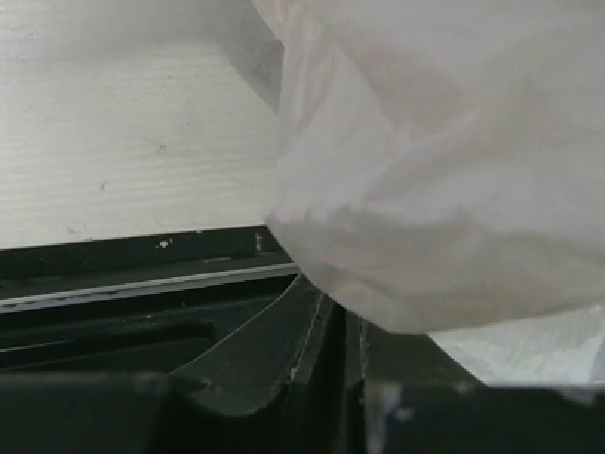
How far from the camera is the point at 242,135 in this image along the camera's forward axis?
0.786 ft

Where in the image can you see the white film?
(574,49)

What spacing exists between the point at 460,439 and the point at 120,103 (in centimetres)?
20.9

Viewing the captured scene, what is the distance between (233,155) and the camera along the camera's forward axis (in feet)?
0.800

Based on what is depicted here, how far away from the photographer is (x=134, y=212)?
0.247m

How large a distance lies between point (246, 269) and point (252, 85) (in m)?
0.093

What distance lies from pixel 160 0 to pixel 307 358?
154 mm

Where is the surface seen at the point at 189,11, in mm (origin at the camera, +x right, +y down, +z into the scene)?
(-36, -70, 209)

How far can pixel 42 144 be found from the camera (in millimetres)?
223

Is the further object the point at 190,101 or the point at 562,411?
the point at 190,101

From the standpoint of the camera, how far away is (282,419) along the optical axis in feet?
0.212

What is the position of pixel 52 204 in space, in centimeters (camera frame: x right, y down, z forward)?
(-8.8, -0.9, 23.7)

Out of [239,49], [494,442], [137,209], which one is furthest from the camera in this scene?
[137,209]

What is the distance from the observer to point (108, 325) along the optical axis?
0.279 metres

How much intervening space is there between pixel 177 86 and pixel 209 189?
0.044 m

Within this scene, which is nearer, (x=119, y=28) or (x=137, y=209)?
(x=119, y=28)

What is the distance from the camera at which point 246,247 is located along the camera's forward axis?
0.280 metres

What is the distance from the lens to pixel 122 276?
0.916ft
